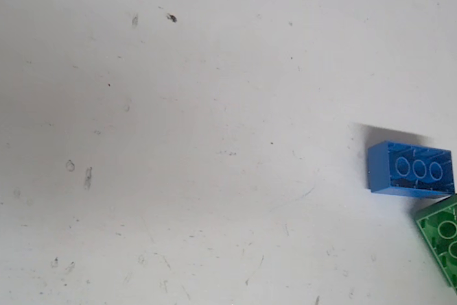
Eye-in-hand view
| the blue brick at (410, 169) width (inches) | 1.4 |
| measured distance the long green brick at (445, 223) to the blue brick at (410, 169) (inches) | 1.9 |
